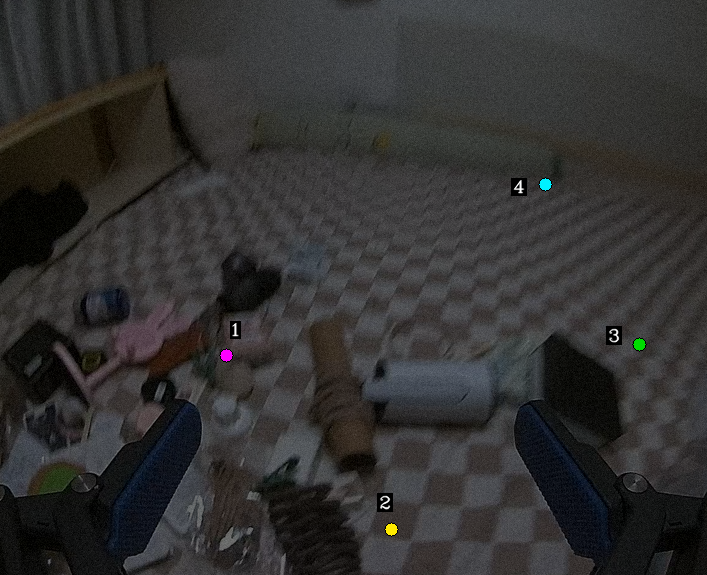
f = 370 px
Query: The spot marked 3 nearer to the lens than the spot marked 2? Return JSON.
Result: {"result": false}
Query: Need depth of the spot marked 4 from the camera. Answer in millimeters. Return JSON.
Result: {"result_mm": 879}
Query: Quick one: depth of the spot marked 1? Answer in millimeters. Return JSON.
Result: {"result_mm": 443}
